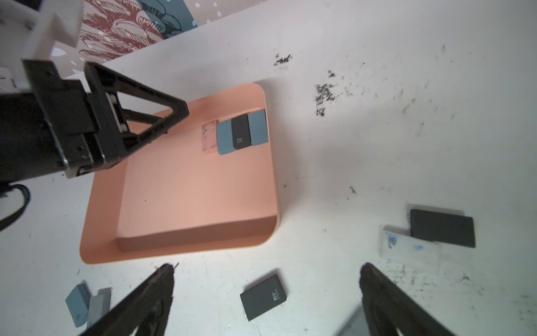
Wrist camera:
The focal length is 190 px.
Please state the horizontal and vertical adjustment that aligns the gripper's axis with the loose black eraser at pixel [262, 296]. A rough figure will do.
Left by 1cm; down by 12cm.

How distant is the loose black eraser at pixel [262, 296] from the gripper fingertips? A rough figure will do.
13cm.

